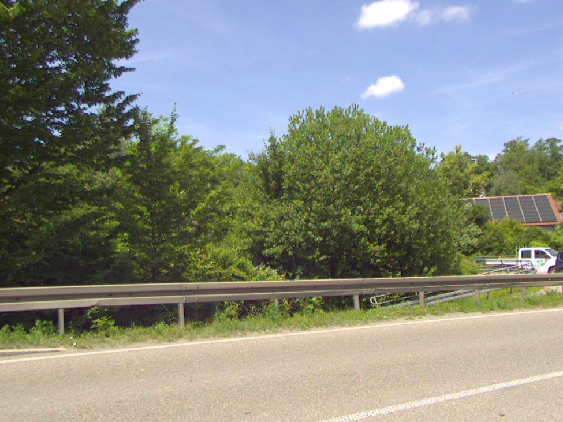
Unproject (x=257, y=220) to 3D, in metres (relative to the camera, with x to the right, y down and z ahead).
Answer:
(-0.99, 0.38, 22.79)

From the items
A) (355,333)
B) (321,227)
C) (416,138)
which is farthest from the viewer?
(416,138)

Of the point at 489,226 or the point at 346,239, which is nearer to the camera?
the point at 346,239

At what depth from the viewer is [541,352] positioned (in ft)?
25.8

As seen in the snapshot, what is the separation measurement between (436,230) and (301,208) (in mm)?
6029

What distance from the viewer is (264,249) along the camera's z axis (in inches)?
842

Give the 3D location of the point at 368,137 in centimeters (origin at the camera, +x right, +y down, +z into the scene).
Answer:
(338, -281, 2329)

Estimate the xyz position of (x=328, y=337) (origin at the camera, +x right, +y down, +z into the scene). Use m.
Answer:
(0.68, 1.81, 8.50)

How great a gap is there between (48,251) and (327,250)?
13.9 metres

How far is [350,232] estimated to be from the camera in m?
22.6

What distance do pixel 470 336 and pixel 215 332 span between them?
3908 millimetres

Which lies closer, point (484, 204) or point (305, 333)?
point (305, 333)

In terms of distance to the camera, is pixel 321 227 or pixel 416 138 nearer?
pixel 321 227

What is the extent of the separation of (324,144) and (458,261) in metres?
11.5

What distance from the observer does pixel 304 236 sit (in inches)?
841

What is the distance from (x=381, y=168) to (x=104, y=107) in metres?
12.5

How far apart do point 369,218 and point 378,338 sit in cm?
1427

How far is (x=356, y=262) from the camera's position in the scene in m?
22.4

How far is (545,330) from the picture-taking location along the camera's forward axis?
32.3 feet

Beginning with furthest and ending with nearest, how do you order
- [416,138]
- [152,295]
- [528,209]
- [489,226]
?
[528,209] → [489,226] → [416,138] → [152,295]

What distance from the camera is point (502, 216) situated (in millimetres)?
64610

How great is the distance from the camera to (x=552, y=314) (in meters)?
12.1

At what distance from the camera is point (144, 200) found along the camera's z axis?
40.9 ft
